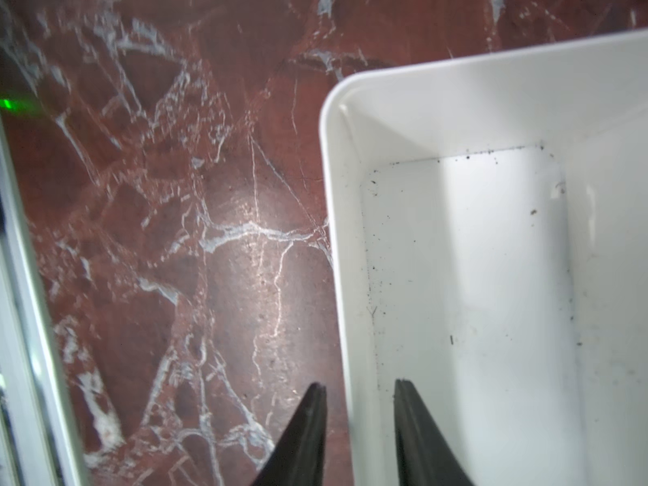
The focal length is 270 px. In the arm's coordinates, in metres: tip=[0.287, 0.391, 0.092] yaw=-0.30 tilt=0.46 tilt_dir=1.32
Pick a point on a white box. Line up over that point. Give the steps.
White box: at (540, 181)
Going straight down, the gripper lands at: (361, 394)
Offset right in the picture ≈ 0.104 m
Offset up in the picture ≈ 0.083 m
Picture right, in the arm's axes = (cos(yaw), sin(yaw)) = (cos(-0.30), sin(-0.30)) = (0.955, -0.296)
Picture up, in the arm's axes = (-sin(yaw), cos(yaw)) = (0.296, 0.955)
Move = offset right · picture right + offset up · picture up = 0.104 · (0.955, -0.296) + 0.083 · (0.296, 0.955) = (0.124, 0.048) m
New position = tip + move = (0.287, 0.391) + (0.124, 0.048) = (0.411, 0.439) m
Distance to move = √(0.124² + 0.048²) = 0.133 m
Lined up before the move (within 0.02 m)? 0.133 ≥ 0.02, so no
